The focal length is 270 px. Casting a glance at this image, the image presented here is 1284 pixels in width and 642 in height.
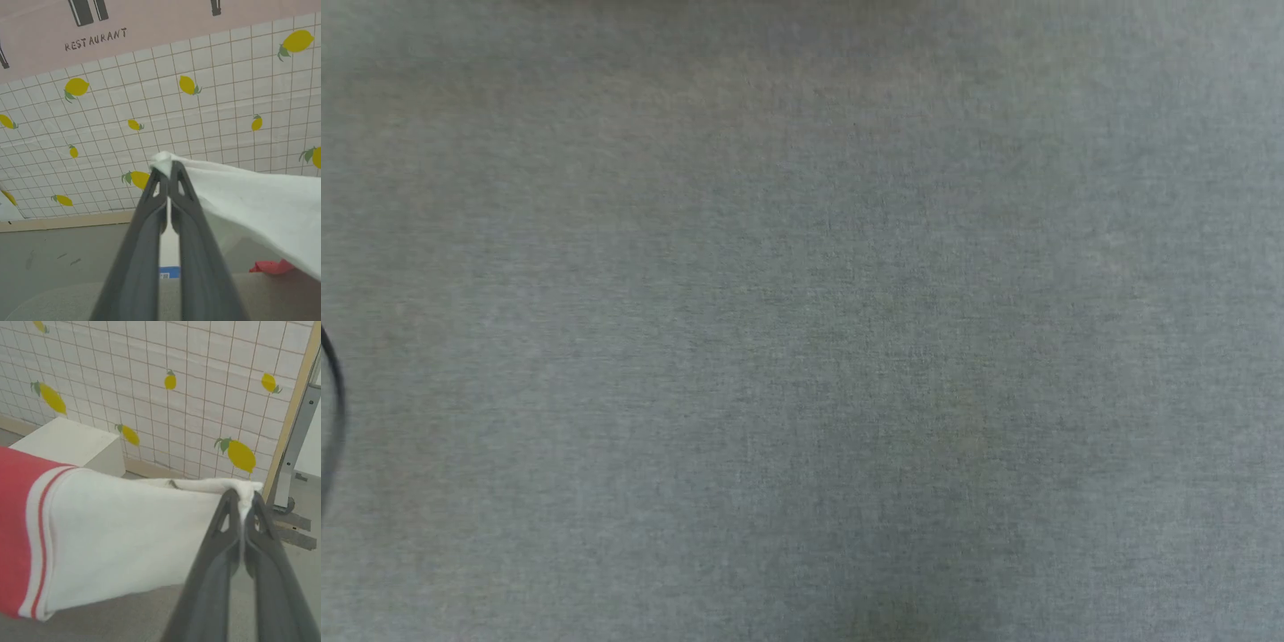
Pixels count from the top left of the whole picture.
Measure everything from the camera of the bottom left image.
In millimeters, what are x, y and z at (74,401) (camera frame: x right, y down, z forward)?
(-240, -233, 859)

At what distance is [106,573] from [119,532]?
0.084 feet

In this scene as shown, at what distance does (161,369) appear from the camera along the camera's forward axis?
0.647 metres

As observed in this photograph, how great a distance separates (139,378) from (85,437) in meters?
0.265

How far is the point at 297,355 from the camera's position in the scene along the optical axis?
0.475 meters

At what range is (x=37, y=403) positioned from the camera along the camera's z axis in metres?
0.948

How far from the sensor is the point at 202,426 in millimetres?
692

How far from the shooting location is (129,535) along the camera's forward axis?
0.533 ft

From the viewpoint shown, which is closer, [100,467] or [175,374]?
[175,374]

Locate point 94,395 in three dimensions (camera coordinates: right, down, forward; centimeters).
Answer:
(-17.7, -23.9, 80.7)

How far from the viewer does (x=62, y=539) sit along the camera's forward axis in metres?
0.171

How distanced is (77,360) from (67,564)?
0.700 metres

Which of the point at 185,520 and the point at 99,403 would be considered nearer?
the point at 185,520

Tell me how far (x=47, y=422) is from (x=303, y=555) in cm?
90.4

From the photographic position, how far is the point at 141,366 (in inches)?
26.40

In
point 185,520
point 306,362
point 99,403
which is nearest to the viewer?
point 185,520

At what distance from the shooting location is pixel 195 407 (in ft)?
2.184
